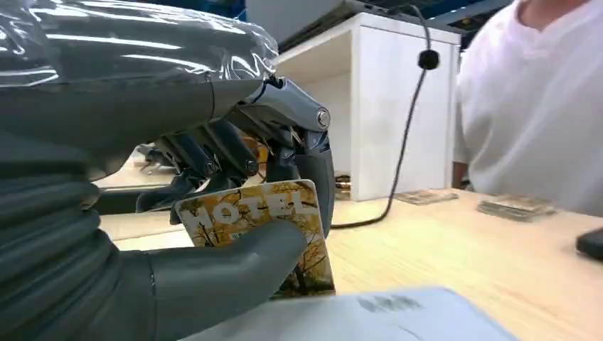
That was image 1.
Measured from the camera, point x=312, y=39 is 47.1 cm away.
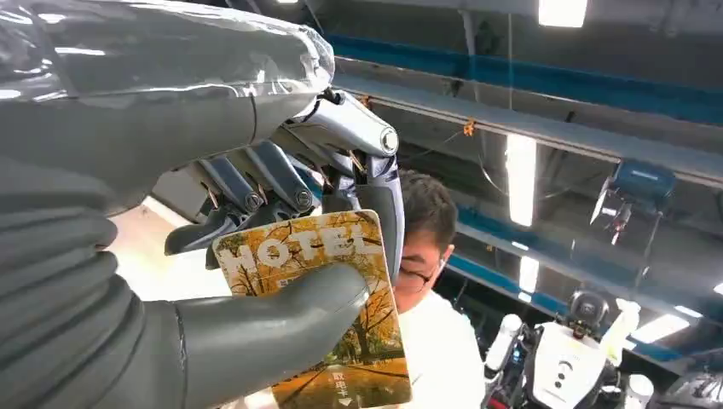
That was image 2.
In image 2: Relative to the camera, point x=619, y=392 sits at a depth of 161.9 cm.
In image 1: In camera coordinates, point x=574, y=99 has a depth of 39.5 cm.
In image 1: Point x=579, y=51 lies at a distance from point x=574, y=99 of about 6.1 cm.
